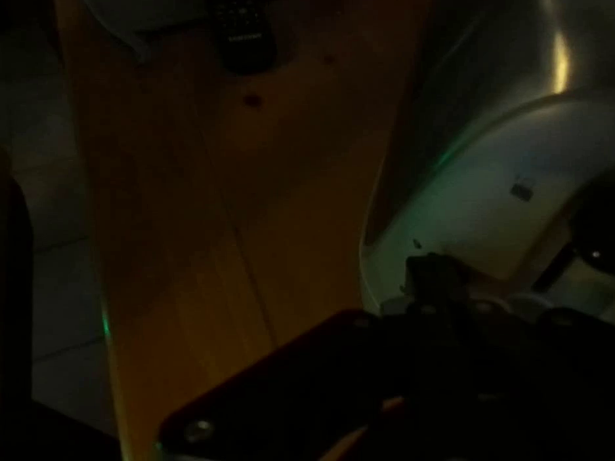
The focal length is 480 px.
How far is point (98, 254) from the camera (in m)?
0.29
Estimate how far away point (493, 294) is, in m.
0.17
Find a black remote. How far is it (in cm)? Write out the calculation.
Pixel: (243, 37)
Edge pixels: (213, 34), (267, 21)
Apparent size = √((267 - 213)² + (34 - 21)²) = 56 px
True size ≈ 4.3 cm
Distance = focal length · true size / apparent size = 480 · 4.3 / 56 = 36.9 cm
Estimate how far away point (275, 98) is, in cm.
36.7
